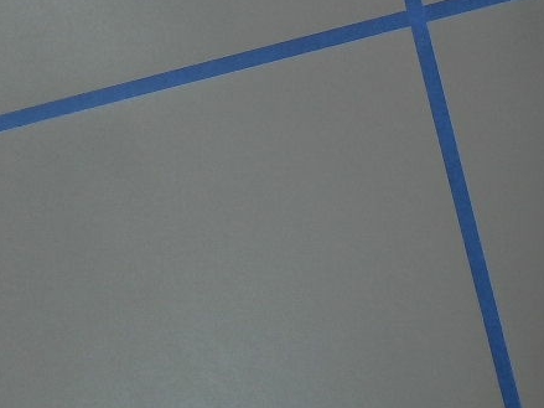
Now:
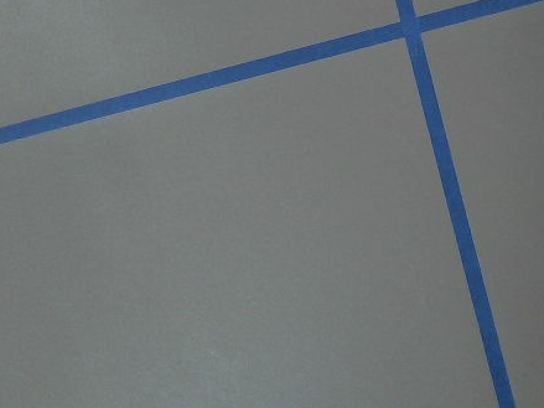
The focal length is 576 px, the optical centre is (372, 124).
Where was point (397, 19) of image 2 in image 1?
[403, 7]
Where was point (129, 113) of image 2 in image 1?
[130, 101]
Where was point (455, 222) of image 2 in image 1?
[460, 214]
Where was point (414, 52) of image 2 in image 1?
[420, 41]
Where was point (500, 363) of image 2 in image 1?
[504, 356]
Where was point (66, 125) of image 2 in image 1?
[66, 113]
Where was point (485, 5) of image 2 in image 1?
out of view
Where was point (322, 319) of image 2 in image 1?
[325, 310]
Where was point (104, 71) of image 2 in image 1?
[105, 58]
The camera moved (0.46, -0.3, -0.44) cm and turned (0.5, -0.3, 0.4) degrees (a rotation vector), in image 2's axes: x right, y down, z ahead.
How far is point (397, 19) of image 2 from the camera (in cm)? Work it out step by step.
Same point in image 1: (403, 7)
Lens distortion: small
With the camera's turn undone = (403, 7) rotated by (-0.5, 0.3, -0.4) degrees = (405, 12)
Shift in x = 405 − 397 = 8 px, too small to triangulate
Estimated depth ≈ 35.4 cm
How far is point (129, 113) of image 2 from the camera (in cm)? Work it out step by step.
Same point in image 1: (130, 101)
Lens distortion: small
With the camera's turn undone = (130, 101) rotated by (-0.5, 0.3, -0.4) degrees = (133, 108)
Shift in y = 108 − 113 = -5 px, too small to triangulate
Estimated depth ≈ 36.5 cm
